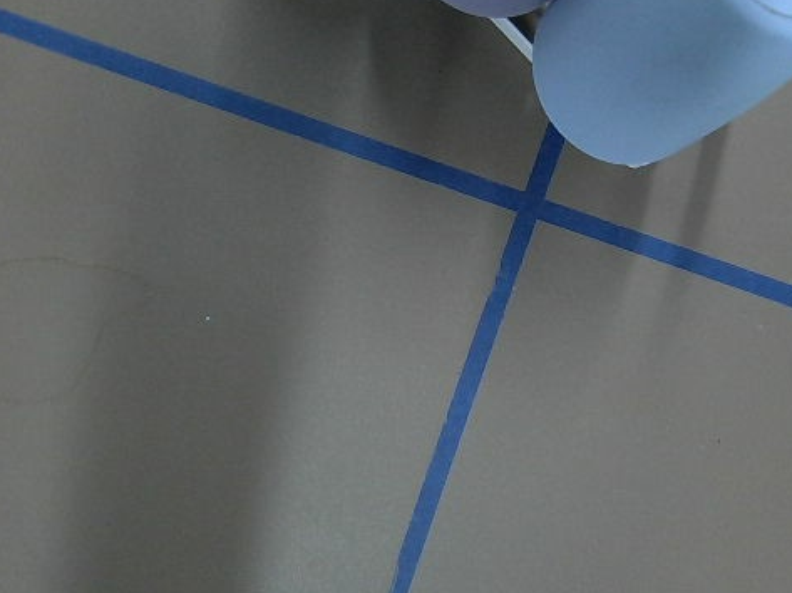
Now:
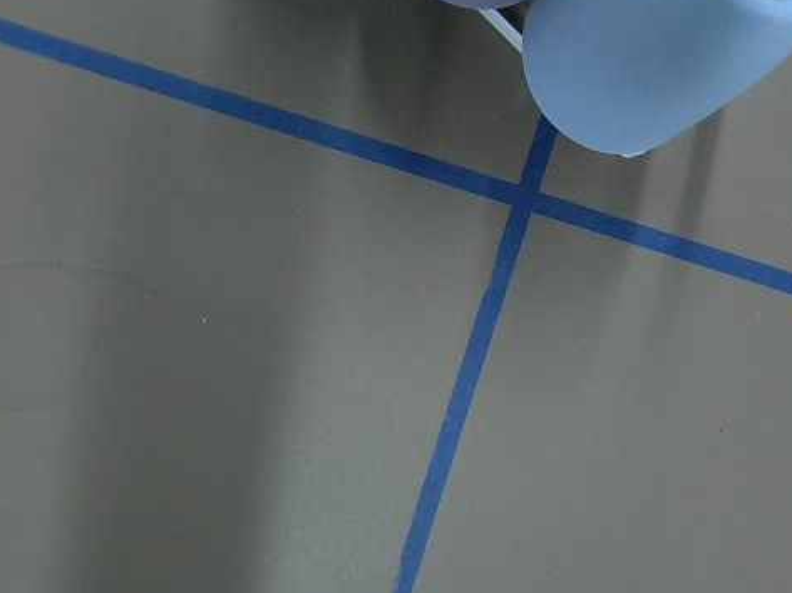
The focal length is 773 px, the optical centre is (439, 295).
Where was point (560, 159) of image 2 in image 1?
[566, 168]
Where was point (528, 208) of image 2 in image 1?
[533, 215]
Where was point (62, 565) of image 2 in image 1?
[60, 559]
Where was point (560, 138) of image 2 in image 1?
[567, 147]
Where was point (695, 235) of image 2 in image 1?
[699, 247]
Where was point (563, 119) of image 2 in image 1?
[571, 129]
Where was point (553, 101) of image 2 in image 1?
[562, 110]
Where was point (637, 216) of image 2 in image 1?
[641, 227]
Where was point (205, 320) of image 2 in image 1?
[209, 319]
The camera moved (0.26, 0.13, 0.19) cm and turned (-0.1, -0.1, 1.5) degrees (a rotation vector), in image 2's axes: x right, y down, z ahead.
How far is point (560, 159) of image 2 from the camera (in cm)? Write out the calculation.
Match in image 1: (566, 168)
Lens distortion: small
Corrected for the turn = (566, 168) rotated by (0.1, 0.1, -1.5) degrees = (564, 163)
Shift in x = 564 - 560 = 4 px, too small to triangulate
Depth by eye ≈ 36.0 cm
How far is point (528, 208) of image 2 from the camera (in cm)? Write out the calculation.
Match in image 1: (533, 215)
Lens distortion: small
Corrected for the turn = (533, 215) rotated by (0.1, 0.1, -1.5) degrees = (532, 211)
Shift in x = 532 - 528 = 4 px, too small to triangulate
Depth by eye ≈ 36.1 cm
